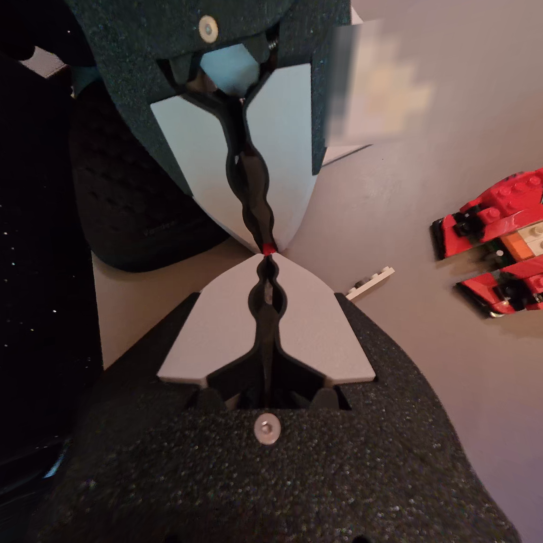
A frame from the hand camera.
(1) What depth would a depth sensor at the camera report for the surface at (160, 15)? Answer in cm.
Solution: 7.2 cm.
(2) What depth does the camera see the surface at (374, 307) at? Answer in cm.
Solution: 13.9 cm.
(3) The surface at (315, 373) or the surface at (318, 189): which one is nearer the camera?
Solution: The surface at (315, 373).
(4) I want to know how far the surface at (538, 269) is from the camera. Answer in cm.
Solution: 11.2 cm.
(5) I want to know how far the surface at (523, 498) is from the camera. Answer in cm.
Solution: 10.9 cm.
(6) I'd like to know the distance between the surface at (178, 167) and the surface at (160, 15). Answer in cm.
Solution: 4.9 cm.
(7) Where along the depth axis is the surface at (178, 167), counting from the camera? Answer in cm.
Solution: 10.8 cm.
